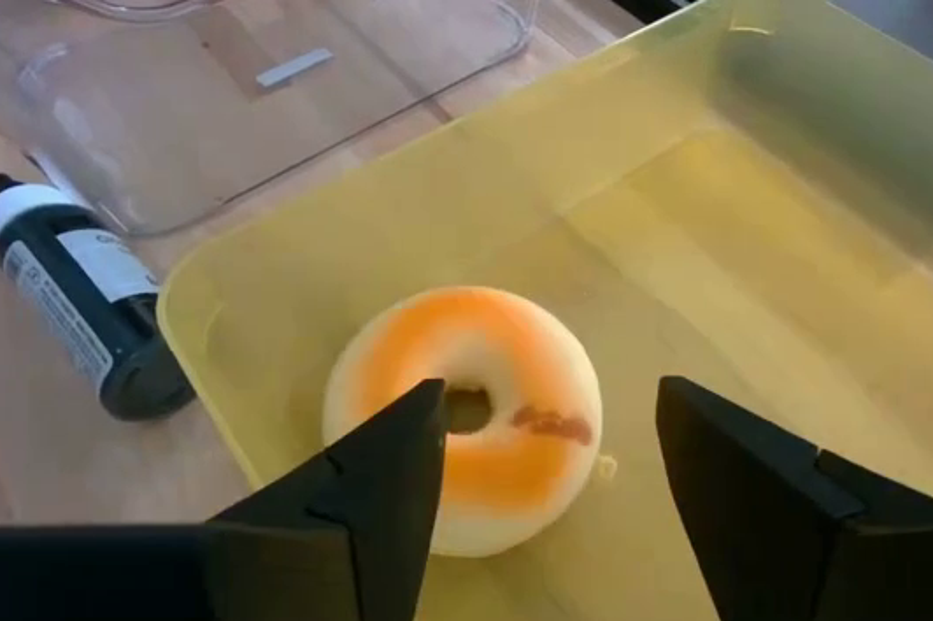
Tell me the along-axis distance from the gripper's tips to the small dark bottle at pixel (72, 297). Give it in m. about 0.067 m
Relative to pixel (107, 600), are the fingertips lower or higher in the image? higher
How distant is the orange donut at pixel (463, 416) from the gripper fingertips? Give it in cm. about 7.4 cm
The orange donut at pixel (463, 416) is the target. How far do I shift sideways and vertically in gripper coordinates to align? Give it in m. left by 0.026 m, down by 0.037 m
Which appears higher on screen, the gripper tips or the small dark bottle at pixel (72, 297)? the small dark bottle at pixel (72, 297)
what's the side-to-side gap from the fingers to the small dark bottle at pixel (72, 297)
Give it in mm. left by 145 mm
